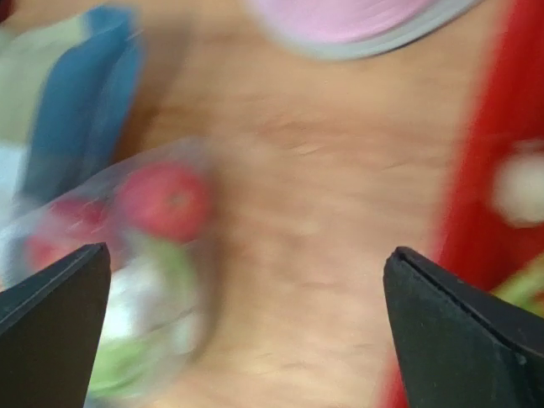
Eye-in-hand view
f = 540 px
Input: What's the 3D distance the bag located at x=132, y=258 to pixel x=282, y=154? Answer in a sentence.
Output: The vector from the bag located at x=132, y=258 to pixel x=282, y=154 has a length of 15.3 cm.
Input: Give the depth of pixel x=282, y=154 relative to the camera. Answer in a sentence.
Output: From where the picture was taken, pixel x=282, y=154 is about 46.6 cm away.
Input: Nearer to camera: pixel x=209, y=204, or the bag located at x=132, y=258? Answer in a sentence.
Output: Between pixel x=209, y=204 and the bag located at x=132, y=258, the one closer to the camera is the bag located at x=132, y=258.
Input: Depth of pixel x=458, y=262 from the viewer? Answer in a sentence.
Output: In camera coordinates, pixel x=458, y=262 has a depth of 34.6 cm.
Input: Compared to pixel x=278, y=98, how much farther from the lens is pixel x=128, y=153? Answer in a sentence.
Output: The camera's distance to pixel x=128, y=153 is greater than its distance to pixel x=278, y=98 by 8.0 cm.
